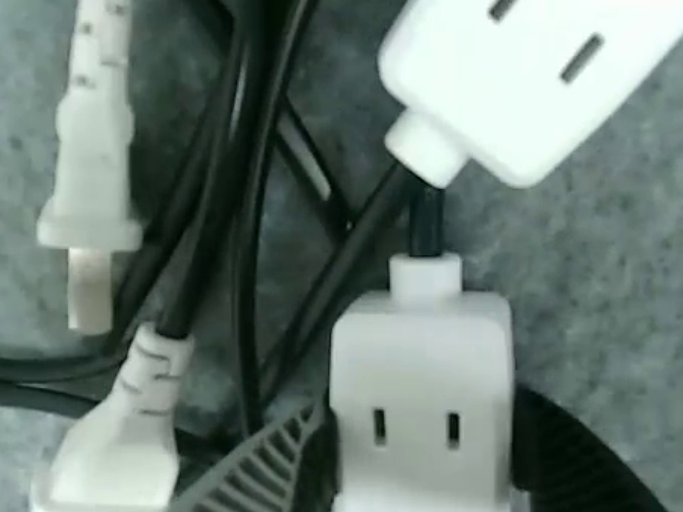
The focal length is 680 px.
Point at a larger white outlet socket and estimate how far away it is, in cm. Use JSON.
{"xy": [553, 43], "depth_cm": 8.5}
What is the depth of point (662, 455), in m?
0.127
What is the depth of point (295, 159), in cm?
11.2
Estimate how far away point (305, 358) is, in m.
0.130
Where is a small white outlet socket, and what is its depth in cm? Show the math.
Location: (417, 388)
Edges: (340, 441), (509, 441)
Apparent size = 509 - 340 = 169 px
Physical size ~ 2.6 cm
Distance from the camera = focal length * physical size / apparent size = 680 * 2.6 / 169 = 10.5 cm
